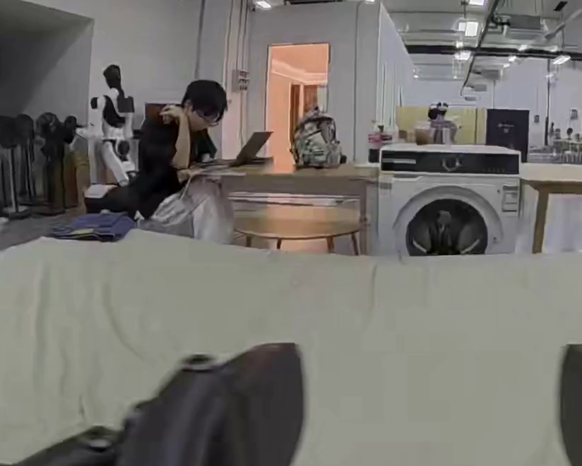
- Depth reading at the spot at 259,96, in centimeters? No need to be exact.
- 689 cm
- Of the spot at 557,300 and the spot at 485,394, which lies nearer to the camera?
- the spot at 485,394
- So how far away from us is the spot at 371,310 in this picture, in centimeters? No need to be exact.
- 80 cm
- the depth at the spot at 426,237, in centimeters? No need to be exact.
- 166 cm
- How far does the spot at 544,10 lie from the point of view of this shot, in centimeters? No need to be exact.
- 649 cm
